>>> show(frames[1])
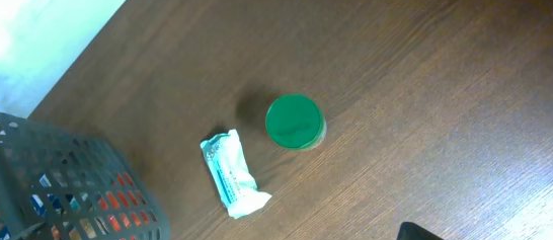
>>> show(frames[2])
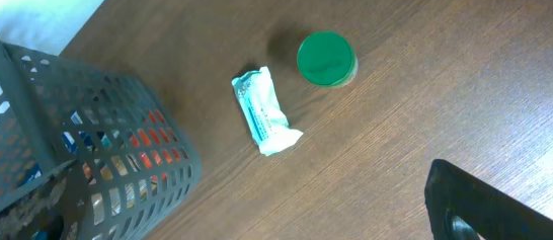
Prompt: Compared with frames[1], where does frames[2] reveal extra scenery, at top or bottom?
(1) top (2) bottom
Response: (2) bottom

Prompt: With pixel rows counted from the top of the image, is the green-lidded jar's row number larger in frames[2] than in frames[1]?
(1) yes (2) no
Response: (2) no

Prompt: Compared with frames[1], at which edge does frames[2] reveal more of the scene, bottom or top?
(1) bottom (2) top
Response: (1) bottom

